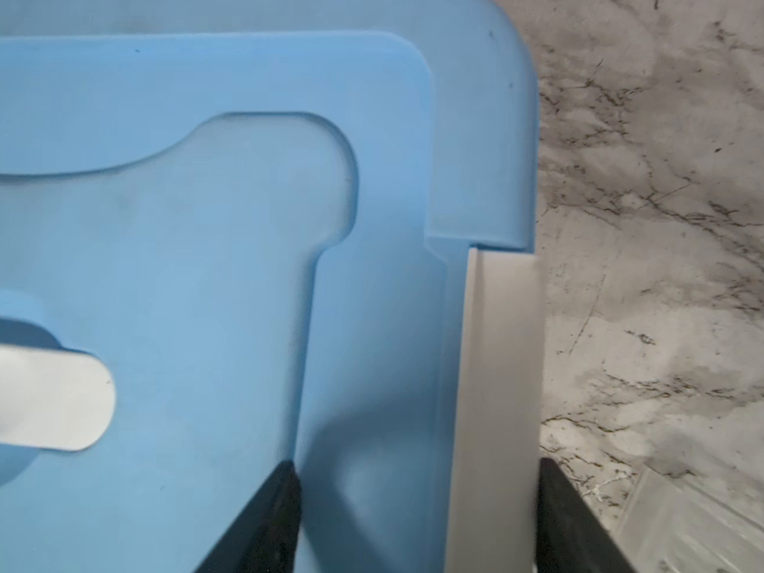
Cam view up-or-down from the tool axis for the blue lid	up
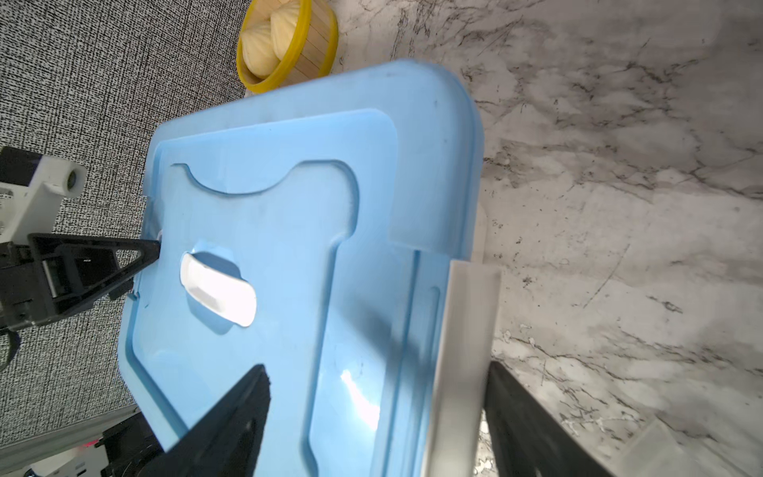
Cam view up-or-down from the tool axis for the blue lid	up
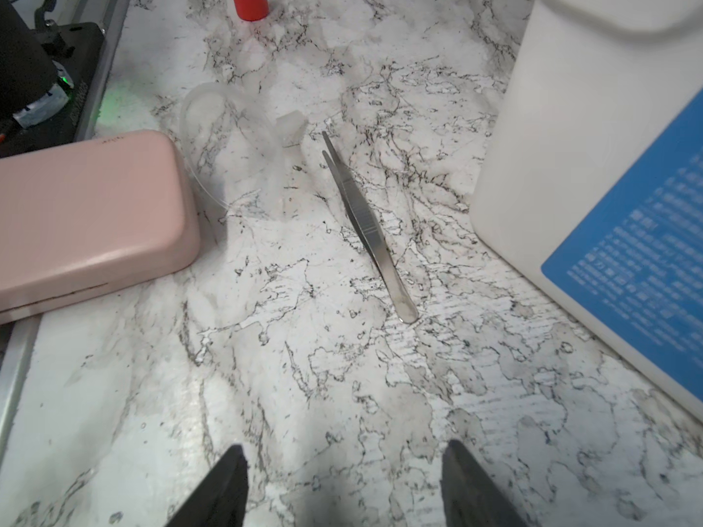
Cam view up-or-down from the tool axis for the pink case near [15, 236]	up
